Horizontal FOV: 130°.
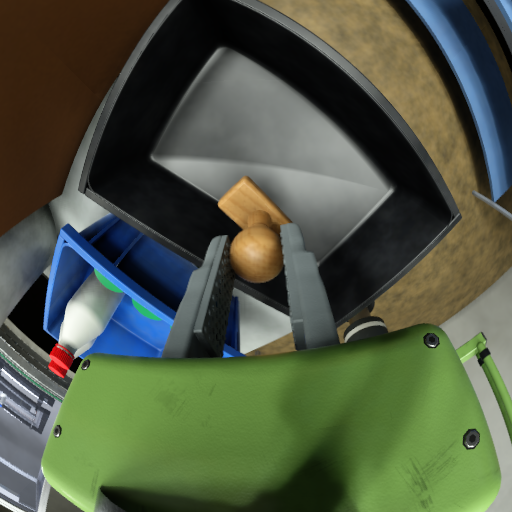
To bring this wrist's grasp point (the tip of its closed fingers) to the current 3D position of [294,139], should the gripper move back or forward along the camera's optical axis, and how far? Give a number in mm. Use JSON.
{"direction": "forward", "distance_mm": 82}

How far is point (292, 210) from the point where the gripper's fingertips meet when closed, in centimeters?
14.7

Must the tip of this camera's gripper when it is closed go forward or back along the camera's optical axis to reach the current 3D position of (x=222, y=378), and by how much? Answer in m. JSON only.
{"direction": "back", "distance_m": 0.102}

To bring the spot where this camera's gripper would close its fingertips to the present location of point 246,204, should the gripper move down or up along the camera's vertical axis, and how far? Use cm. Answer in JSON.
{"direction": "up", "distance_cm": 2.3}

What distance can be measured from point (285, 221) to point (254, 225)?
0.130 feet

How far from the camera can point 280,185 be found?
0.260 meters

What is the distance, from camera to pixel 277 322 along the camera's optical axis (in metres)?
0.405

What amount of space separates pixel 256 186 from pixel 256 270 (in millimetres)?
71

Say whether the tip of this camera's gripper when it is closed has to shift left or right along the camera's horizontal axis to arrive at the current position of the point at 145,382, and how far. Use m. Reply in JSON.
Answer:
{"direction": "left", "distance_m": 0.028}

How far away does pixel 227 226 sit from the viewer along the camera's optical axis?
25.8 cm

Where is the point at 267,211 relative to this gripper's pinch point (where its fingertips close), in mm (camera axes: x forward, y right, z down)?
(14, 7, -18)

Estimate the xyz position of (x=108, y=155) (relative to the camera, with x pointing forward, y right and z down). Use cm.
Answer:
(16.2, -13.6, -9.3)

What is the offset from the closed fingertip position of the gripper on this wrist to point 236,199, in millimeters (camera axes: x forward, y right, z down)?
(9, -15, -26)

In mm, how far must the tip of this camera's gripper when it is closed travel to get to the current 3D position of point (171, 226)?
98

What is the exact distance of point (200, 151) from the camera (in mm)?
239

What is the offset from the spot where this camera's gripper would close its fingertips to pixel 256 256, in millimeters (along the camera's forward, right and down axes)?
(-33, -1, 14)

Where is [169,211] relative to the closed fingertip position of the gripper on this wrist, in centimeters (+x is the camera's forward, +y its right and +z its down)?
(6.6, -8.8, -3.1)

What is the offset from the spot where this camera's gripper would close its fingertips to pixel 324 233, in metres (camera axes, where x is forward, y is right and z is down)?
(0.149, 0.092, -0.017)

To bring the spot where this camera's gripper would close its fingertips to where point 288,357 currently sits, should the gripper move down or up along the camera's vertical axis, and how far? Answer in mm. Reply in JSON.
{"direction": "down", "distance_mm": 36}
